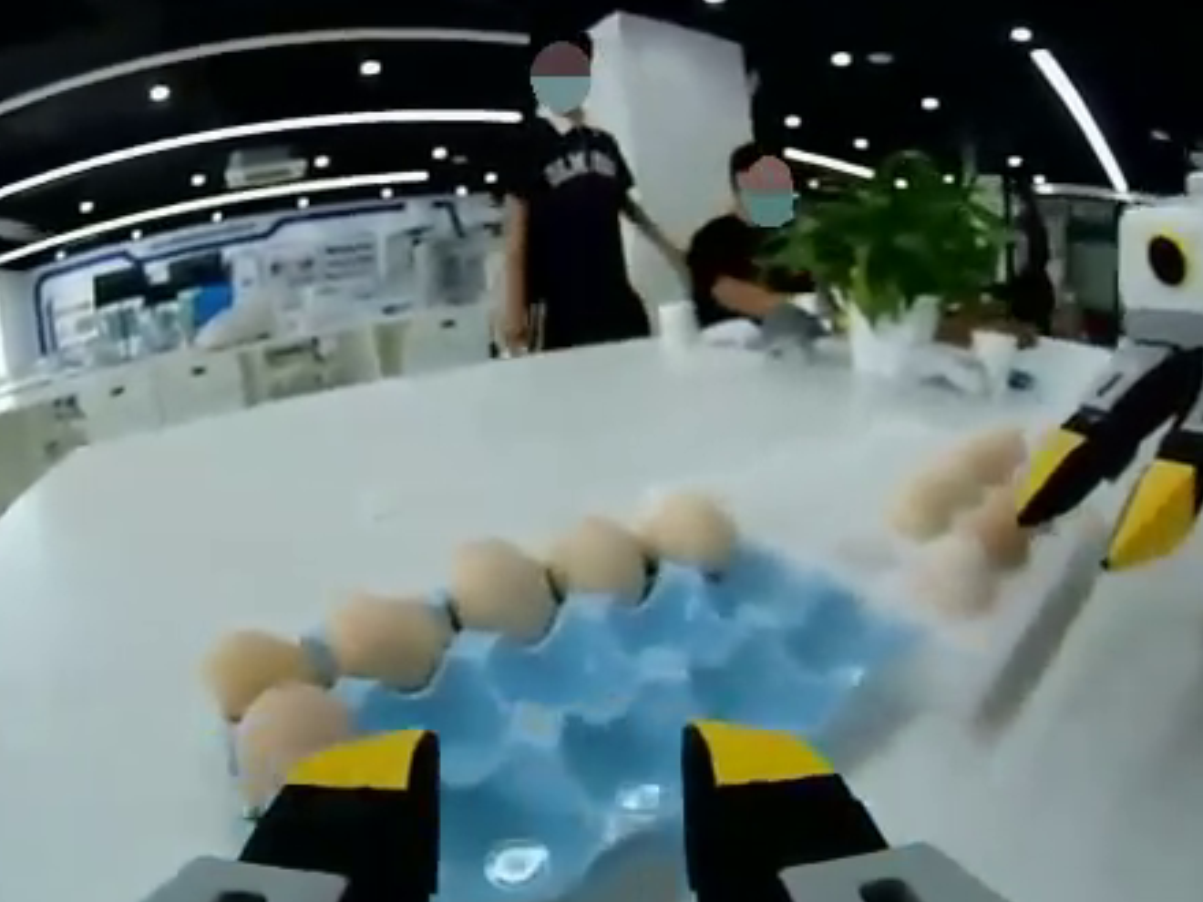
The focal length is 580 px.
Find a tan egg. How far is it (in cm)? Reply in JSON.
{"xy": [501, 594], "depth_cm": 21.6}
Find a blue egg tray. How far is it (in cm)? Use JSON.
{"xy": [556, 731], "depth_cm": 15.4}
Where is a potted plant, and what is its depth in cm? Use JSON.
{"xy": [900, 247], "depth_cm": 61.1}
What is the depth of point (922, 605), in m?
0.193
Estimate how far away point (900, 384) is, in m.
0.693
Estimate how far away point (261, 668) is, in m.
0.172
